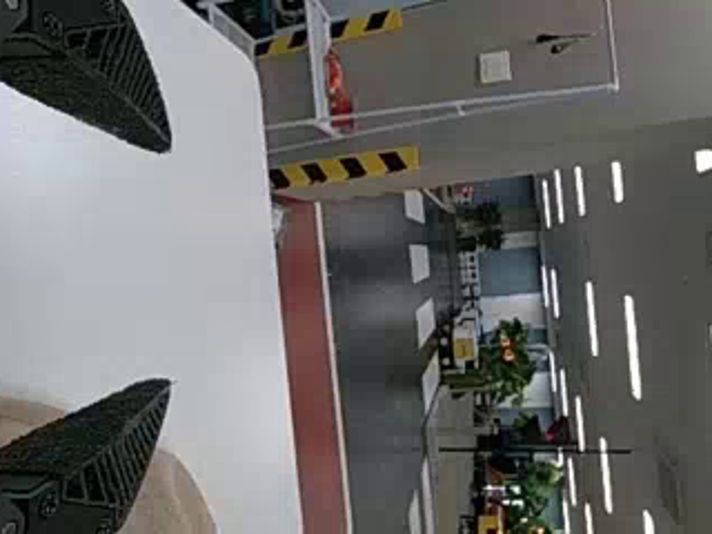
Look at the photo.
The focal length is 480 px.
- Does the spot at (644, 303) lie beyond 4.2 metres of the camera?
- Yep.
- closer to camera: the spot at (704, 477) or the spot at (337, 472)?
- The spot at (337, 472).
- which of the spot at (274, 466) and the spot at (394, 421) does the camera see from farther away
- The spot at (394, 421).
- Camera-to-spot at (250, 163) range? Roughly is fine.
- About 0.6 metres.
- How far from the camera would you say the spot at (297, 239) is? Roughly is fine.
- About 2.8 metres.
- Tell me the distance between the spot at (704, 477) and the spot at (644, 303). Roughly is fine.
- About 1.9 metres.
